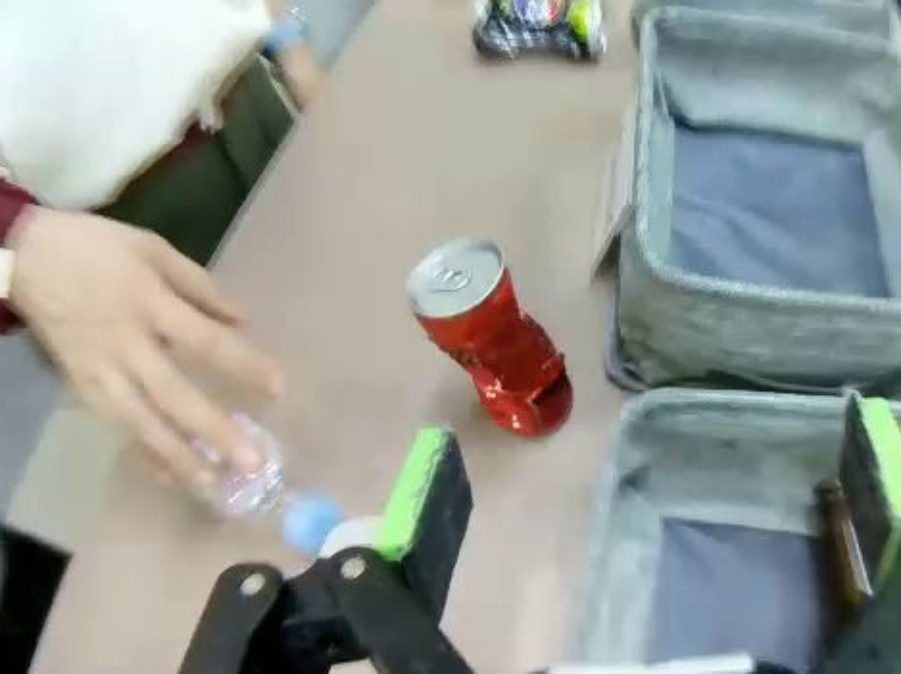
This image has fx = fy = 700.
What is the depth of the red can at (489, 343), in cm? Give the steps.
Real size ≈ 4.4 cm
Edges: (457, 362), (532, 319)
Size in pixels = sqrt((532 - 457)^2 + (362 - 319)^2) = 86 px
Distance = focal length * real size / size in pixels = 700 * 4.4 / 86 = 35.8 cm
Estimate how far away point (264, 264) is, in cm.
51.0
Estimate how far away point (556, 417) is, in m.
0.398
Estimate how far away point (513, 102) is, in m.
0.612
